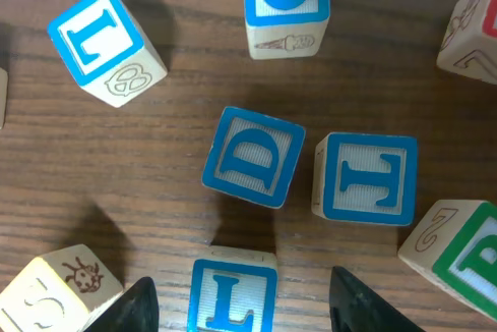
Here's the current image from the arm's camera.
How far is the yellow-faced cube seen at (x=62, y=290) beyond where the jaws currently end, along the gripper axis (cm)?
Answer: 2.2
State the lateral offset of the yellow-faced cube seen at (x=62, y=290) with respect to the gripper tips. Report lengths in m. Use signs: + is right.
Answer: -0.064
